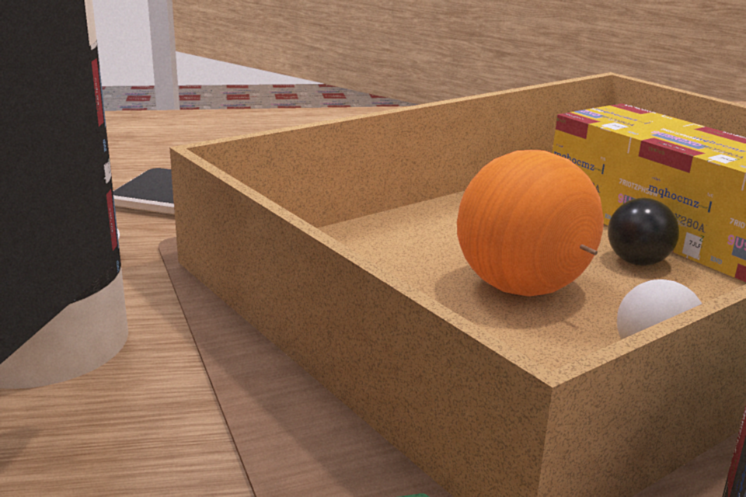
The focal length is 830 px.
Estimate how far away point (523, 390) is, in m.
0.284
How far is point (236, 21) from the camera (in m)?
5.194
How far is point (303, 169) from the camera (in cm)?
54.4
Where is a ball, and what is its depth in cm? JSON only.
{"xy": [643, 231], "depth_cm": 50.3}
